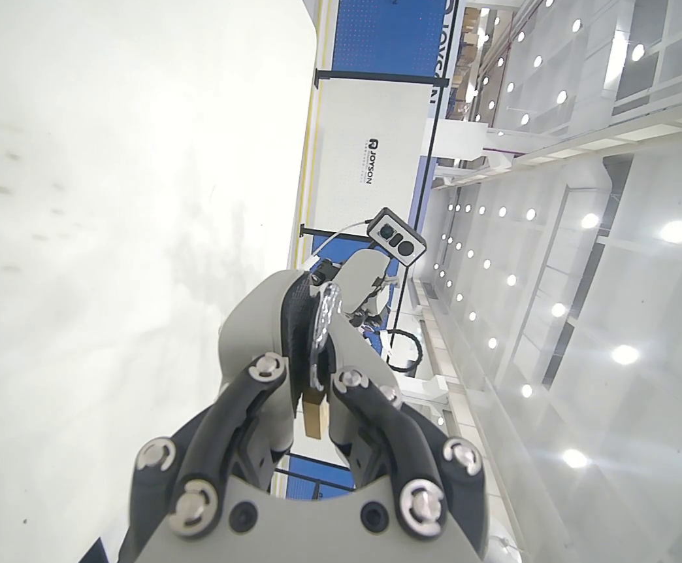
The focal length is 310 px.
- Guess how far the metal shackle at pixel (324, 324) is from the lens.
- About 0.116 m.
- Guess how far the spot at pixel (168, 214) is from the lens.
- About 0.265 m.
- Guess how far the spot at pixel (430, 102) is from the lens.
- About 2.793 m.
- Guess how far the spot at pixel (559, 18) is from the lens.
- About 4.334 m.
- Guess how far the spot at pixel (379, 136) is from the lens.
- About 2.837 m.
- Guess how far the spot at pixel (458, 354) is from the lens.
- About 6.185 m.
